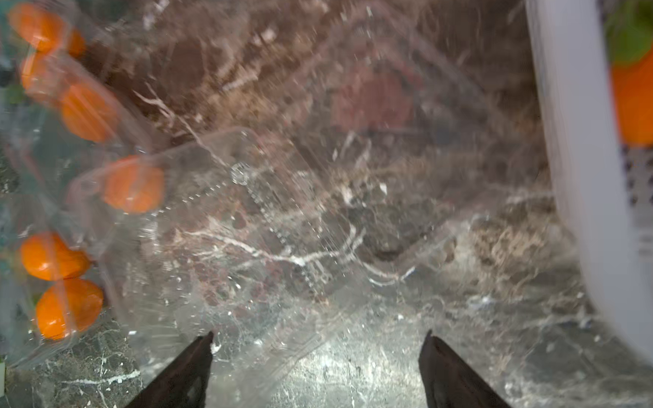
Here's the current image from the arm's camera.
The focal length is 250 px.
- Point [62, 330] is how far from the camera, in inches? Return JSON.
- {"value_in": 9.5}
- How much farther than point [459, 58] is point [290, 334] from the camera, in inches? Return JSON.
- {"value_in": 1.5}
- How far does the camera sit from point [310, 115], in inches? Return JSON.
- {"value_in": 9.0}
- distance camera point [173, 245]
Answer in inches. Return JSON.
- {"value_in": 10.9}
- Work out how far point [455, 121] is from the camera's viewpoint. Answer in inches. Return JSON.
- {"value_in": 7.6}
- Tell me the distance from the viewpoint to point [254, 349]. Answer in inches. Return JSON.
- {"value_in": 9.5}
